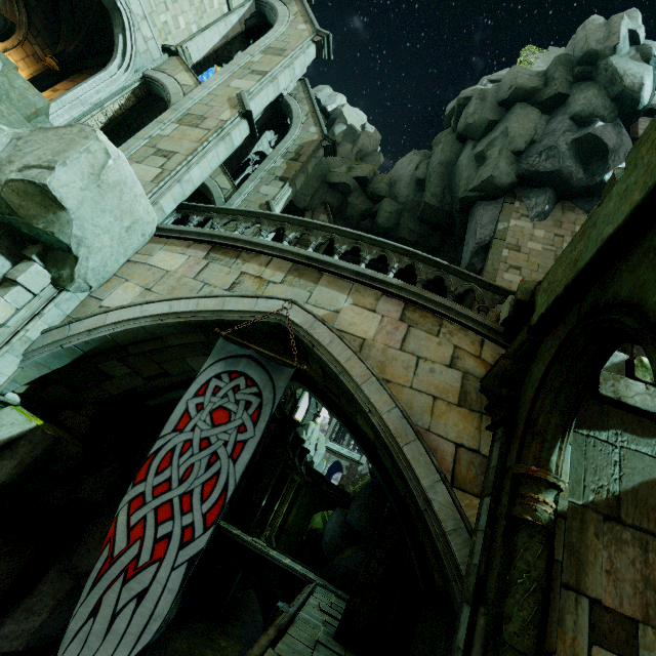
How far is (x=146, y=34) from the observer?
1234 centimetres

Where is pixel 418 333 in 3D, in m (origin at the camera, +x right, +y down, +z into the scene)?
(1.77, 0.11, 6.40)

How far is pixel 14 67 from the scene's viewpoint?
7.39 metres

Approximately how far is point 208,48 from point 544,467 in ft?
64.6

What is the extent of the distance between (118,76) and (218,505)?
1498 centimetres

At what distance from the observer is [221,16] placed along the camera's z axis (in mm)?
15422

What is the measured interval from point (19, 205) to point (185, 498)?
6.08 metres

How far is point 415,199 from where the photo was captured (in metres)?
21.8

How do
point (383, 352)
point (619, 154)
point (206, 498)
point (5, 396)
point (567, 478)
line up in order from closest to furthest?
point (567, 478) → point (206, 498) → point (383, 352) → point (5, 396) → point (619, 154)

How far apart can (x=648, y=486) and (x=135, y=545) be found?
6950 mm

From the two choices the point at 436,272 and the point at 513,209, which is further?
the point at 513,209

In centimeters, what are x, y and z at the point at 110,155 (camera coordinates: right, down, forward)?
(-426, -338, 642)

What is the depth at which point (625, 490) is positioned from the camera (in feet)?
13.2

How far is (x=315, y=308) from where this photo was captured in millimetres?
6895

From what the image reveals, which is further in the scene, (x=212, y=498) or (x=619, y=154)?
(x=619, y=154)

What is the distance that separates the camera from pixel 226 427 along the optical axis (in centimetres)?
555

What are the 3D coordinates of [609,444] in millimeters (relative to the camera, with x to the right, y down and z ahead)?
(3699, 1530, 4312)

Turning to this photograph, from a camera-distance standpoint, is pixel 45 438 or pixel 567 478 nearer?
pixel 567 478

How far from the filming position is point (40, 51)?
14117 millimetres

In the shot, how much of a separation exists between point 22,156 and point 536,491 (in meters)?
9.62

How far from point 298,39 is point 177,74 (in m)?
5.03

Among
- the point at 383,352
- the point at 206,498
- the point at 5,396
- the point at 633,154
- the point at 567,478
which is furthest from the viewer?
the point at 5,396

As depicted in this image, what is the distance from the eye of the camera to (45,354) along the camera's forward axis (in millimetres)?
6766
